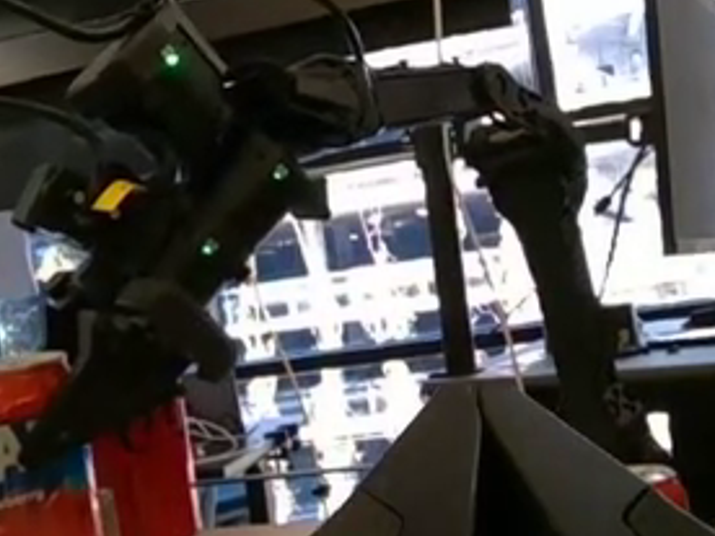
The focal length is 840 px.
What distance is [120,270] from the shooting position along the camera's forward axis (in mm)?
439

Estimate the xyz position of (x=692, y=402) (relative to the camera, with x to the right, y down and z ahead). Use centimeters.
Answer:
(40.8, 16.4, 100.9)

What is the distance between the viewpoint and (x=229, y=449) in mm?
2176

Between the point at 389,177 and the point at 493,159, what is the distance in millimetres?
2634

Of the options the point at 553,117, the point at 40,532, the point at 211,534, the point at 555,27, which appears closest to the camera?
the point at 40,532

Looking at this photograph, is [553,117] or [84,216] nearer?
[84,216]

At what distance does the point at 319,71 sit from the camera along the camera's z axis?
0.483 meters

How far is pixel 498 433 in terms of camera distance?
0.087 meters

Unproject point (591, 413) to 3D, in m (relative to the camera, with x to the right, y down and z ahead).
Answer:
(0.194, 0.120, 0.688)

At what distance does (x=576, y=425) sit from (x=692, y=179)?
19.04 inches

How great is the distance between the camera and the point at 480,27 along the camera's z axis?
10.442 feet

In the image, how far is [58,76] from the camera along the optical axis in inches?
132.10

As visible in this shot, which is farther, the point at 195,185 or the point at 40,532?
the point at 195,185

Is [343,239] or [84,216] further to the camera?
[343,239]

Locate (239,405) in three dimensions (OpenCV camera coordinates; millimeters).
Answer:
(-336, 393, 2399)

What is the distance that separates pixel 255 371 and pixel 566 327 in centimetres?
278.2

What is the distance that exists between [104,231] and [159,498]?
178mm

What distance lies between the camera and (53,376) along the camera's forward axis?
1.332 ft

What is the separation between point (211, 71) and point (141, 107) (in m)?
0.042

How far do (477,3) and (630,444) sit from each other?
275.1 centimetres

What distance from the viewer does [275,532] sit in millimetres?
529

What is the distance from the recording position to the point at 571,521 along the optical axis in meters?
0.067

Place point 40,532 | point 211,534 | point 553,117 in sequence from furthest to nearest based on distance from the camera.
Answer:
point 553,117 > point 211,534 > point 40,532
